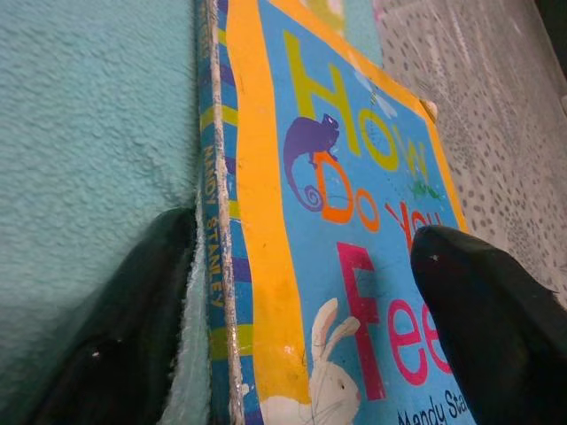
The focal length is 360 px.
Relative to the camera, point column 249, row 19 sits at a depth of 12 cm.
From the viewpoint of this photo, point column 151, row 168 is 9 cm away.
Between point column 462, row 299 and point column 393, row 252, the lens is nearest to point column 462, row 299.
In the depth comparison of point column 405, row 166 and point column 290, row 88, the closer one is point column 290, row 88.
Point column 12, row 48 is at a depth of 8 cm.
